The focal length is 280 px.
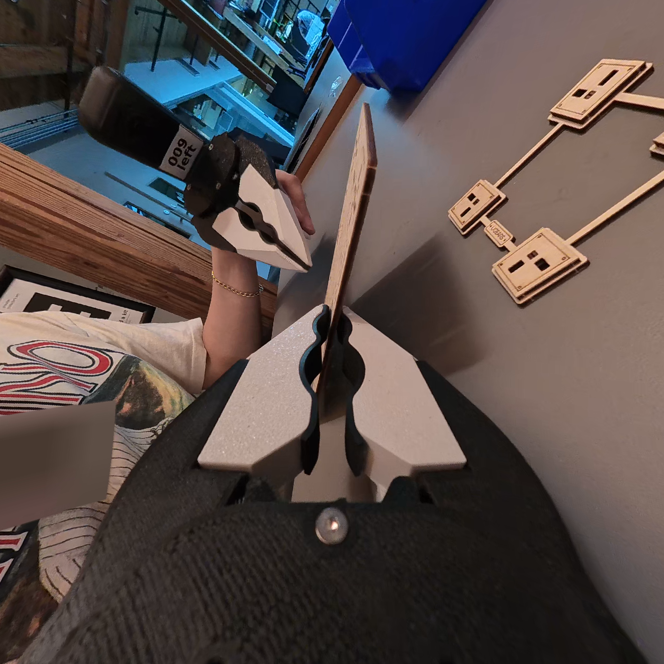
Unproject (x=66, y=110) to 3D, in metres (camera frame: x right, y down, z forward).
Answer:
(-3.360, -2.801, 3.522)

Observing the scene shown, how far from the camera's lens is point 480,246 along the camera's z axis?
0.143 m

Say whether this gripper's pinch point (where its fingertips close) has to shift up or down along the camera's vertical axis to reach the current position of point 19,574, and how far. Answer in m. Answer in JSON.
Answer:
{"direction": "down", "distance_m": 0.184}

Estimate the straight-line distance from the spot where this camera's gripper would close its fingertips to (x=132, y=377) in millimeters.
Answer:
289

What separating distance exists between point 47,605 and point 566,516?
0.323 metres

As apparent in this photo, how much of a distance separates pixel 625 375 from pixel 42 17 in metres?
5.548

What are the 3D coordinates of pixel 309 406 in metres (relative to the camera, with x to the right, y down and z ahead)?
(-0.006, 0.021, 0.078)

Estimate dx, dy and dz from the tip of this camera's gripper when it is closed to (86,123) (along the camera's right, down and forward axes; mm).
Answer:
(-161, -123, 30)

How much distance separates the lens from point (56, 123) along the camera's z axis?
3338 mm

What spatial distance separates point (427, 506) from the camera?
0.052 meters

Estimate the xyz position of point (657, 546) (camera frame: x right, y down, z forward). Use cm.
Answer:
(7.5, 5.0, 6.4)

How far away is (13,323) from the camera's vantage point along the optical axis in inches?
12.30

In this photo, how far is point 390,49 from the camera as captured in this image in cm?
25.9

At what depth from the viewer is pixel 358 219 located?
0.090 meters

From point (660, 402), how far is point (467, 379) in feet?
0.179

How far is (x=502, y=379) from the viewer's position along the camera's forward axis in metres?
0.108

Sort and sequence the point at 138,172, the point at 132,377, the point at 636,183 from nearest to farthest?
1. the point at 636,183
2. the point at 132,377
3. the point at 138,172

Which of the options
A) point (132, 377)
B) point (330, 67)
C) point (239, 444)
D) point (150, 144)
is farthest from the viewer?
point (330, 67)

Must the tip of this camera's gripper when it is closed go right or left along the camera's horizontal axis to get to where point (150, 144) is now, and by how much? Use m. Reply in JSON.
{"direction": "left", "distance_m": 0.140}

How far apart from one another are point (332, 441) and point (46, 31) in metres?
5.550

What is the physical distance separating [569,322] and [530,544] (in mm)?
78

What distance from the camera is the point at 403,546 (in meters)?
0.047

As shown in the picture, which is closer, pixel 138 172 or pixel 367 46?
pixel 367 46

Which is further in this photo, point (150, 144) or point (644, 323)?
point (150, 144)

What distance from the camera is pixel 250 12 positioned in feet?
14.759

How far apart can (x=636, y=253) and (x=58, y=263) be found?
1064 millimetres

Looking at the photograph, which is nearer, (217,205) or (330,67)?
(217,205)
